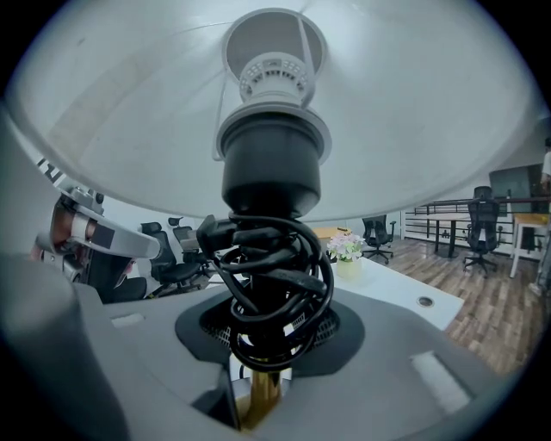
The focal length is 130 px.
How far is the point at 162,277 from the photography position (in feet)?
3.735

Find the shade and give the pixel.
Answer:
[388,103]

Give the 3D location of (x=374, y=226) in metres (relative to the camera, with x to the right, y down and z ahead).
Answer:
(1.713, 0.135, 1.947)

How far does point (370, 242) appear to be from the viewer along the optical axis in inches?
82.81

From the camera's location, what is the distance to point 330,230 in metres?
1.954

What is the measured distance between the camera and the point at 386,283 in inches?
15.09

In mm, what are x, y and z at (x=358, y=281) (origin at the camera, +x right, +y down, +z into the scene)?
(337, 254, 452)

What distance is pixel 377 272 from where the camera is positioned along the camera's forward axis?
0.482 meters

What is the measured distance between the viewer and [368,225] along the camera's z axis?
2067 mm

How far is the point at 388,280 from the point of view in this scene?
40.0cm

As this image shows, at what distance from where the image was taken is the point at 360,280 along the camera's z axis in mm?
457
